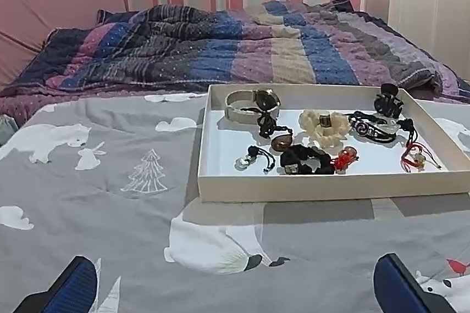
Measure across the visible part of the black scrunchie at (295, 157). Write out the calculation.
Physical size ≈ 6.0 cm
Opposite edges: (280, 159), (331, 159)
Apparent size = 331 − 280 = 51 px
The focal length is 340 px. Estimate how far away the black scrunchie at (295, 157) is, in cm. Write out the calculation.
Depth = focal length × physical size ÷ apparent size = 340 × 6.0 ÷ 51 = 40.0 cm
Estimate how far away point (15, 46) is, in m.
1.43
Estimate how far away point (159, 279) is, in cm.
27.0
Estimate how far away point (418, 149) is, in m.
0.42
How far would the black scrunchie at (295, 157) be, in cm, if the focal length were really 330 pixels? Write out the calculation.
Depth = focal length × physical size ÷ apparent size = 330 × 6.0 ÷ 51 = 38.8 cm
